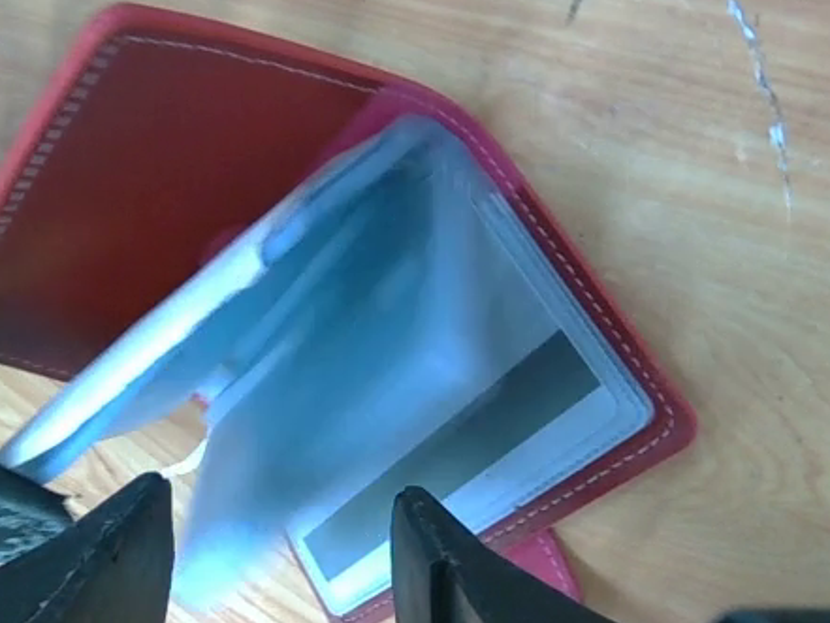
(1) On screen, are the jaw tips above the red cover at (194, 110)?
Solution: No
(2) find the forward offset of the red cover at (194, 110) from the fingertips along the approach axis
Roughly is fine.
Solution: 4 cm
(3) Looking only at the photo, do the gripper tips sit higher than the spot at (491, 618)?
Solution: Yes
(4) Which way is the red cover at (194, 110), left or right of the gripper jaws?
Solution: Left
